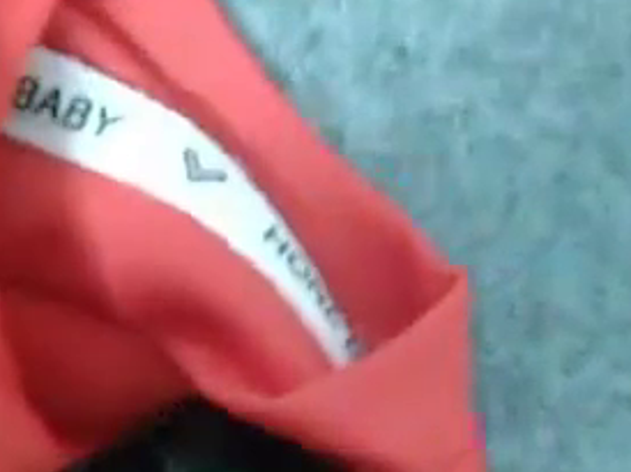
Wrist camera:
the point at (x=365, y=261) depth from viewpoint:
11.5 cm.
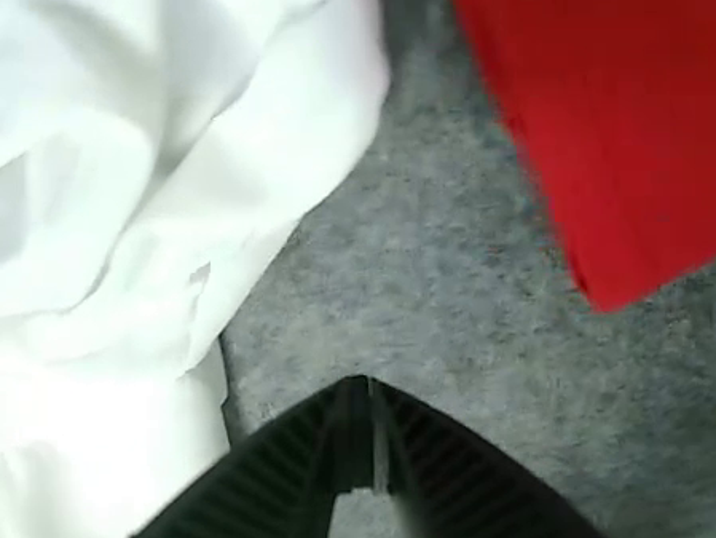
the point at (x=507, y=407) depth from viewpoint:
22.6 cm.
